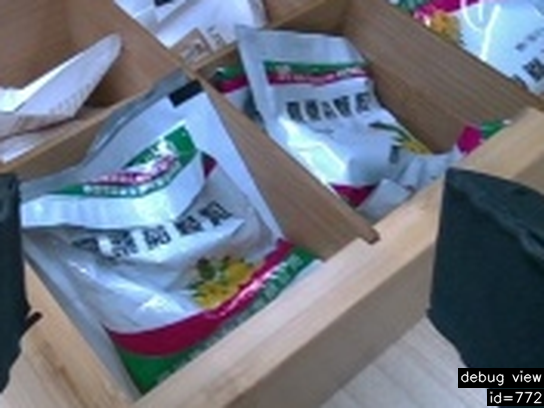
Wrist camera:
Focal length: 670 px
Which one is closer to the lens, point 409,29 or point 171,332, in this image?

point 171,332

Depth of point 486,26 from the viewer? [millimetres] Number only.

242

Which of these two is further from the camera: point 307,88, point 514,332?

point 307,88

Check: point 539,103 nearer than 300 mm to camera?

Yep

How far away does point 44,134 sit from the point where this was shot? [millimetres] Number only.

205

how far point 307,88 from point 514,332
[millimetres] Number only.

133

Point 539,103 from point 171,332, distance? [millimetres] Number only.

118

